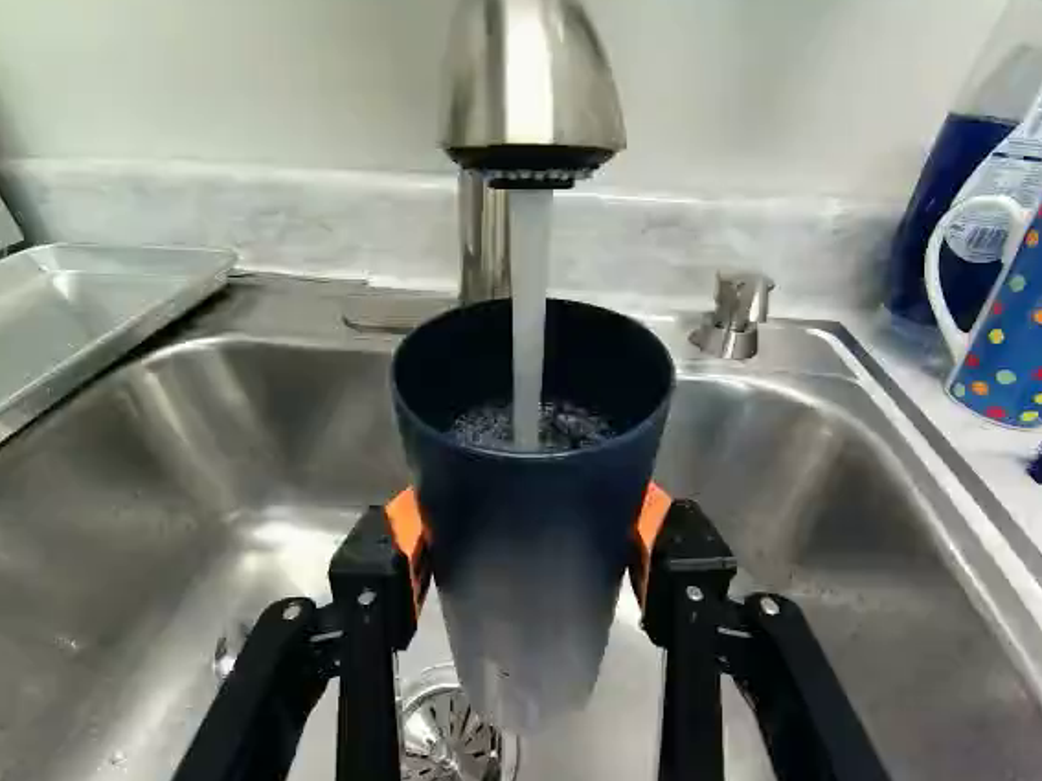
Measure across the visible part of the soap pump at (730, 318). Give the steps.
True size ~ 6.6 cm
Edges: (718, 358), (746, 272)
Size in the image = sqrt((746 - 718)**2 + (358 - 272)**2) = 90 px
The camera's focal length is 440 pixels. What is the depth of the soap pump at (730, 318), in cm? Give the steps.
Distance from the camera = focal length * true size / size in the image = 440 * 6.6 / 90 = 32.3 cm
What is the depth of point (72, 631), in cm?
27.5
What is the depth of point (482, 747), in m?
0.323
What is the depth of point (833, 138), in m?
0.357
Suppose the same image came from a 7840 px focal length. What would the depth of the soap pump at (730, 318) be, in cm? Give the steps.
Distance from the camera = focal length * true size / size in the image = 7840 * 6.6 / 90 = 574.9 cm
